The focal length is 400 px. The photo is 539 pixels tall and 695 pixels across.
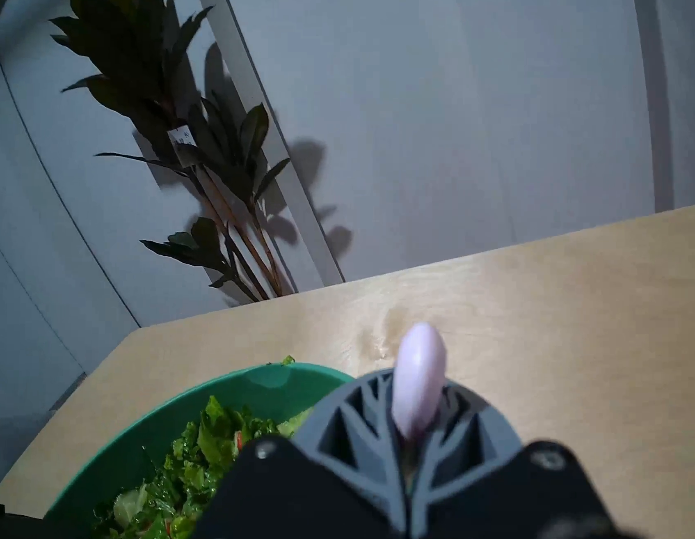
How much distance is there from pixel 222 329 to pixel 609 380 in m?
0.453

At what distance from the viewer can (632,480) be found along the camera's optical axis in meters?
0.184

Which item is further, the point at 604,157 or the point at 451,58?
the point at 451,58

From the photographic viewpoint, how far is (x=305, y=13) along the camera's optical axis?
1.365m

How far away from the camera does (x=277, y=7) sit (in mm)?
1375

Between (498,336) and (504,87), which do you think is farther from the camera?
(504,87)

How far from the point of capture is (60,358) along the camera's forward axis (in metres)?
2.221

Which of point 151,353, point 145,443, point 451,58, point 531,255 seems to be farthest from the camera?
point 451,58

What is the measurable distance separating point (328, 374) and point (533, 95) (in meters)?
1.240

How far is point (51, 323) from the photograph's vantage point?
221.1 cm

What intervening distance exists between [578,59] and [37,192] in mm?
2385

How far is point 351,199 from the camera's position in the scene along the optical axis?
5.500 feet

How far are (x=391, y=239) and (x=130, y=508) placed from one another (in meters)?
1.537

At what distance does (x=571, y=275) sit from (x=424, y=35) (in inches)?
49.39

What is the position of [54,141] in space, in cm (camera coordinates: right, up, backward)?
(-143.2, 60.6, -185.7)

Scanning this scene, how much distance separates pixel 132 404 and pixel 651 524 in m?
0.501

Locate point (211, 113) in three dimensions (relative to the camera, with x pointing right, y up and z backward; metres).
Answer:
(-0.462, 0.520, -1.345)

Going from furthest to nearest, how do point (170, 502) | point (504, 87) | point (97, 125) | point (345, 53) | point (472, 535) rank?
1. point (97, 125)
2. point (345, 53)
3. point (504, 87)
4. point (170, 502)
5. point (472, 535)

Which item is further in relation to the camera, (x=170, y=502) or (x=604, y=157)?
(x=604, y=157)

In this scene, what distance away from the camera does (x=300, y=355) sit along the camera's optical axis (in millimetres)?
419

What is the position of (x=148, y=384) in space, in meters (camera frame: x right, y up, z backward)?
(-0.244, -0.139, -0.492)

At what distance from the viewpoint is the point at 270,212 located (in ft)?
5.134

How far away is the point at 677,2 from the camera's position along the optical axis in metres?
1.012
